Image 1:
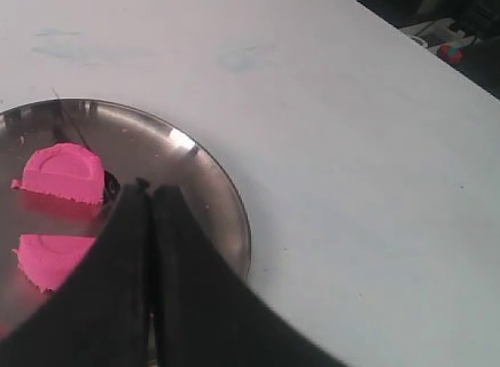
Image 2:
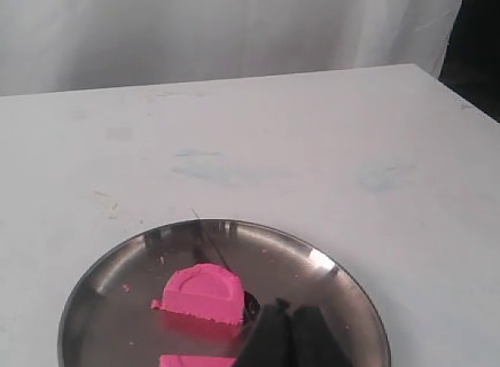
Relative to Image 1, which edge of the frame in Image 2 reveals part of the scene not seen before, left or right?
left

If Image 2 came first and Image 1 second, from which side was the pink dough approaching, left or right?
right

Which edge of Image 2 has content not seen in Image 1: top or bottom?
top

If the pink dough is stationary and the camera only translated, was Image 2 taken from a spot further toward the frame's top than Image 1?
yes

